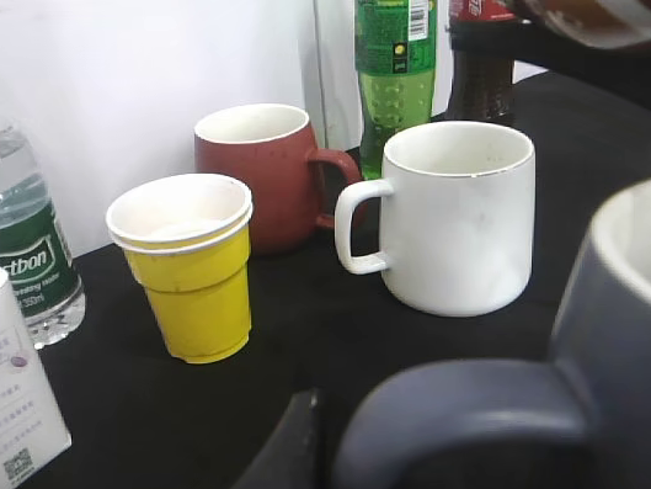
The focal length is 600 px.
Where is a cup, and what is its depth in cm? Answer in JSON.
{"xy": [455, 187], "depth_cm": 30.4}
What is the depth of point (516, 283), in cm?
33.8
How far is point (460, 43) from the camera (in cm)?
51.5
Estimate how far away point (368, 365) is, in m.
0.306
